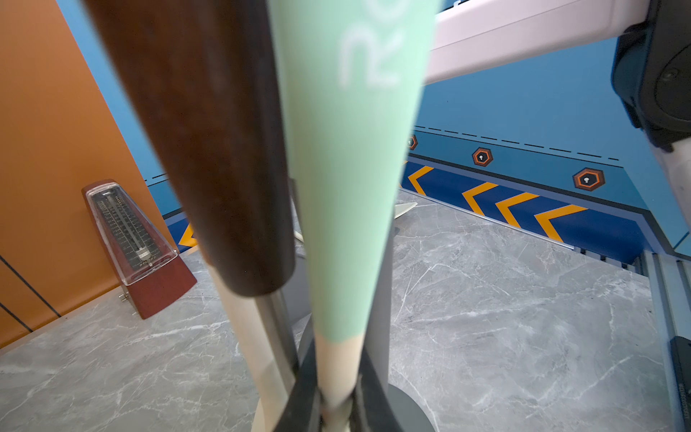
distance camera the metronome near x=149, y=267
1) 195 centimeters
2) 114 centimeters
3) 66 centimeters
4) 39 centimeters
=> 4
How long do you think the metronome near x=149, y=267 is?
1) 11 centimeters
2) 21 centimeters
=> 2
